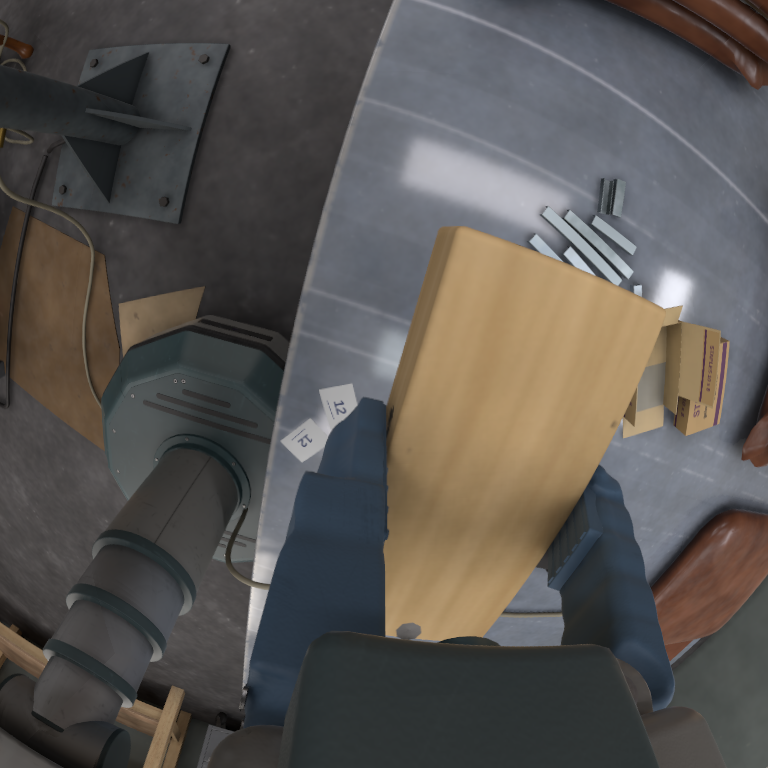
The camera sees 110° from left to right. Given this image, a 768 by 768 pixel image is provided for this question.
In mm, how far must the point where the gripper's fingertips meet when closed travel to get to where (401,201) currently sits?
268

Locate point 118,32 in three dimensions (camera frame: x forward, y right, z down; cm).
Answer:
(48.6, -58.4, -77.3)

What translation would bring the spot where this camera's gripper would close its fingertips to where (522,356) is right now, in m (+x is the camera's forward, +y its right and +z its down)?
(-0.047, 0.040, -0.028)

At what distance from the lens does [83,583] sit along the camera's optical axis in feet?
1.103

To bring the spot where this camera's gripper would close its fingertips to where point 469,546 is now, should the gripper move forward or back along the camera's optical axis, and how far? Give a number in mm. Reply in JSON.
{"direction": "back", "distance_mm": 21}

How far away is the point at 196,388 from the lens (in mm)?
589

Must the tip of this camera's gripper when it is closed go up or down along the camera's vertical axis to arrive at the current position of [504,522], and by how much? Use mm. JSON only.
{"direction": "down", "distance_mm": 26}

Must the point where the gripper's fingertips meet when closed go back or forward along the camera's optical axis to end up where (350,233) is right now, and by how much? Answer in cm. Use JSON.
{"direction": "forward", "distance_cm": 20.2}

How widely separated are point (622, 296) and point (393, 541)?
0.104m

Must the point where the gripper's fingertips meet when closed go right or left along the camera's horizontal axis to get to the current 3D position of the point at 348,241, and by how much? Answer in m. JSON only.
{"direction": "left", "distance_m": 0.031}

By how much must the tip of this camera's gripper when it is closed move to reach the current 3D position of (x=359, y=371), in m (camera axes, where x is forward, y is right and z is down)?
(0.255, -0.022, -0.034)

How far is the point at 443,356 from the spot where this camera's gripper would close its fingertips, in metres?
0.058

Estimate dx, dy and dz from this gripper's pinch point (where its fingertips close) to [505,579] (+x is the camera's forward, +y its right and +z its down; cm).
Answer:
(-1.3, 4.9, 5.4)

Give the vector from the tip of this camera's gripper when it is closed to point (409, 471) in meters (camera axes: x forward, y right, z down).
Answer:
(-0.034, 0.010, 0.005)

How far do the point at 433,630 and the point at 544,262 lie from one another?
0.490 feet

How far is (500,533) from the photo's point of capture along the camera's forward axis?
0.414 ft

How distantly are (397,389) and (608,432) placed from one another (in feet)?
0.228

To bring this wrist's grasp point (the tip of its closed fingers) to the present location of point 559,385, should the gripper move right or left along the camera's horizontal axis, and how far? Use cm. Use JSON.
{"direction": "right", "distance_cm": 5.2}

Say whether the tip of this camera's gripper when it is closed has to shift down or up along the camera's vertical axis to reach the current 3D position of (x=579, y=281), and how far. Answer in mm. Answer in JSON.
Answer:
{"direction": "up", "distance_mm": 48}

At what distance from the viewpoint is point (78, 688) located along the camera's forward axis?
232mm
